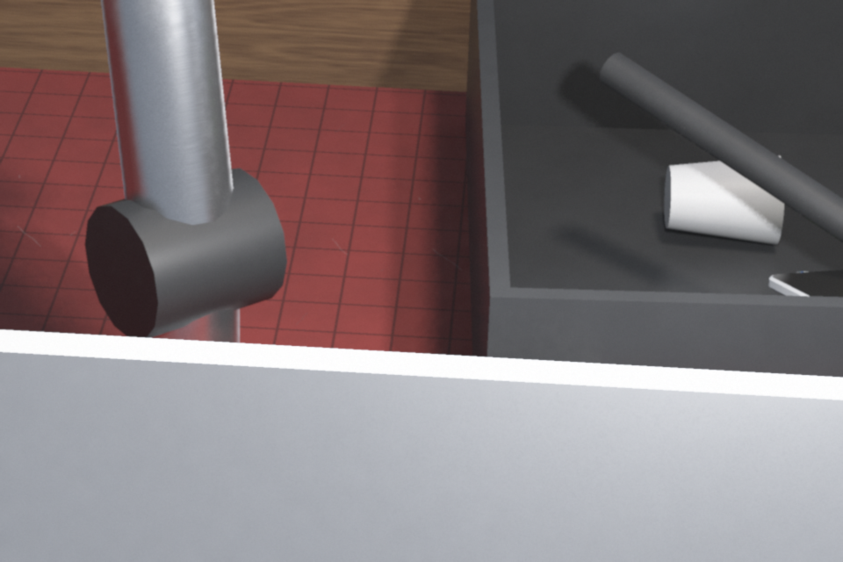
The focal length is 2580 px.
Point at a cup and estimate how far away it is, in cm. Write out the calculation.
Location: (720, 204)
Opposite edges: (665, 190), (783, 208)
Apparent size = sqrt((783 - 665)**2 + (208 - 190)**2) = 119 px
Real size ~ 8.9 cm
Distance from the camera = focal length * real size / apparent size = 2580 * 8.9 / 119 = 193.0 cm
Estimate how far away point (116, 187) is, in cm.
201.0
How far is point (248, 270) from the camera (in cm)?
159.3
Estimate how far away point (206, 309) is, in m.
1.591
